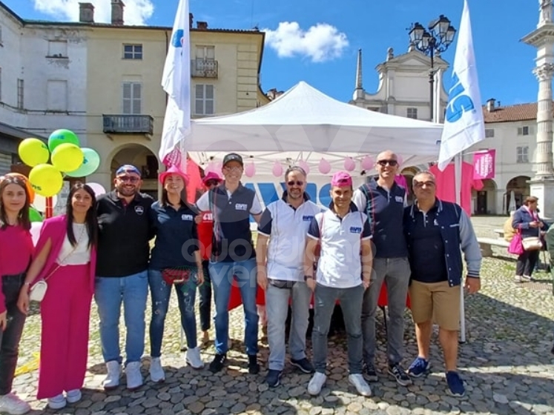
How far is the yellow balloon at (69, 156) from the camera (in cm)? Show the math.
Edges: (50, 157), (83, 157)
Real size: about 34.3 cm
Apparent size = 83 - 50 = 33 px
Focal length: about 380 px
Depth = focal length * real size / apparent size = 380 * 34.3 / 33 = 395.0 cm
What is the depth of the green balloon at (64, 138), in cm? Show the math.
Edges: (47, 144), (78, 136)
Real size: about 36.7 cm
Apparent size = sqrt((78 - 47)^2 + (144 - 136)^2) = 32 px
Depth = focal length * real size / apparent size = 380 * 36.7 / 32 = 435.8 cm
